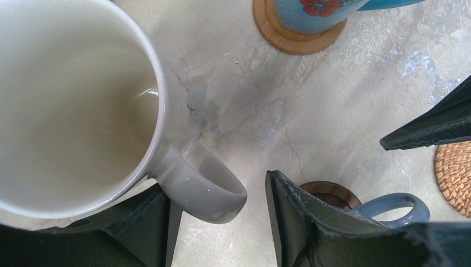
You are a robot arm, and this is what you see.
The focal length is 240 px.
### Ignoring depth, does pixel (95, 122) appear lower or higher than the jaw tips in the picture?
Higher.

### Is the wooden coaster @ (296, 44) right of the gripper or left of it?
Right.

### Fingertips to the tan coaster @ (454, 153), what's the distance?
22 cm.

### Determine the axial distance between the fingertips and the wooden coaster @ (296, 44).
13 cm.

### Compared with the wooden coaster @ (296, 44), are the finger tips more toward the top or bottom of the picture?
Bottom.

